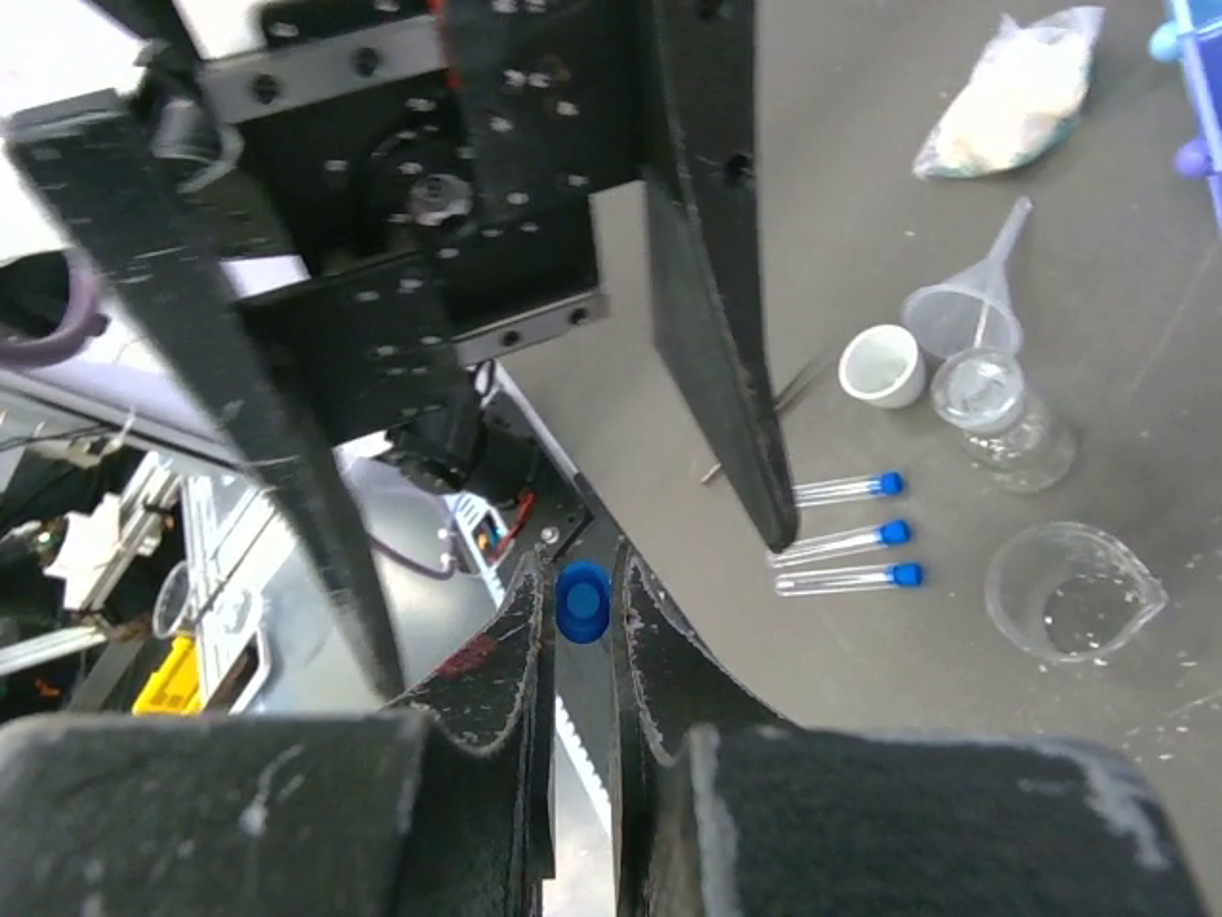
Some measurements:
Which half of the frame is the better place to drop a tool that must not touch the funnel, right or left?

left

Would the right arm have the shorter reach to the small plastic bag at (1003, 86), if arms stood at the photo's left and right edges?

yes

